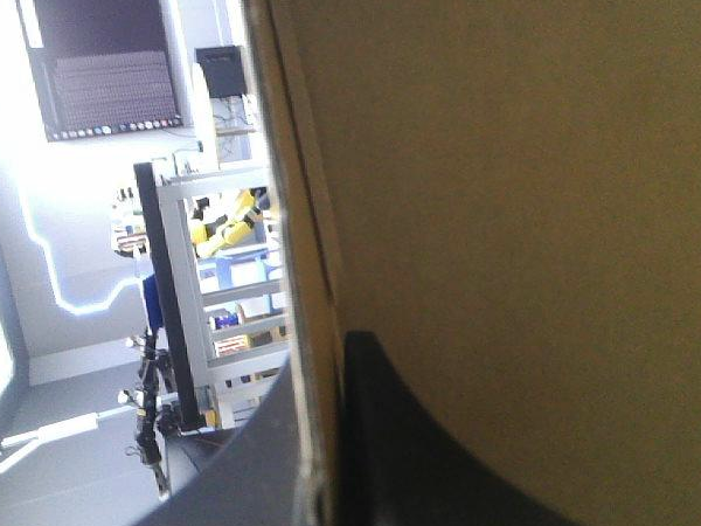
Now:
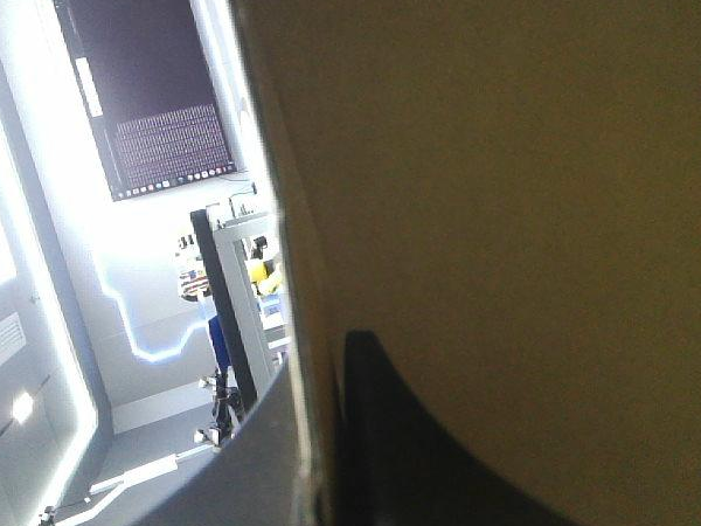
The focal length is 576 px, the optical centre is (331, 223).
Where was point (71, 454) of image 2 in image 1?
out of view
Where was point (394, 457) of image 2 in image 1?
on the gripper
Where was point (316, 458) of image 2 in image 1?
on the gripper
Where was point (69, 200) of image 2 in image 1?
out of view
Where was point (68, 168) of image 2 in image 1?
out of view
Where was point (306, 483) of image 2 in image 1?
on the gripper
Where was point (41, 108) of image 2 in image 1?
out of view
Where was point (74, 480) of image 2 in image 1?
out of view
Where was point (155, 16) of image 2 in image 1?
out of view
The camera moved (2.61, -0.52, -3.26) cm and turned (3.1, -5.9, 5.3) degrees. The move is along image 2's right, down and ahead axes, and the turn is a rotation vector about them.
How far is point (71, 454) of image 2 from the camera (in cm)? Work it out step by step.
Same point in image 1: out of view, so can't triangulate
Depth by eye: about 407.1 cm
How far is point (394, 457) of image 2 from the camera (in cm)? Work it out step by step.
Same point in image 1: it moves with the camera, so can't triangulate
Depth by eye: about 7.3 cm
